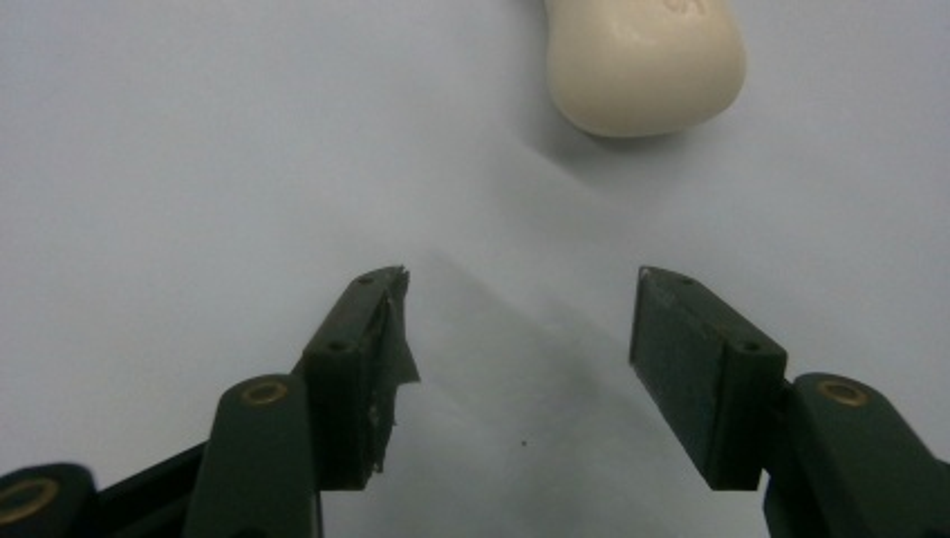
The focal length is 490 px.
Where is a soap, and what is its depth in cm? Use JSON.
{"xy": [644, 59], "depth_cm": 11.4}
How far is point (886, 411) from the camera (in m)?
0.06
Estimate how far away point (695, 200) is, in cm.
13.9
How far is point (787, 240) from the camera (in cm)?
13.8
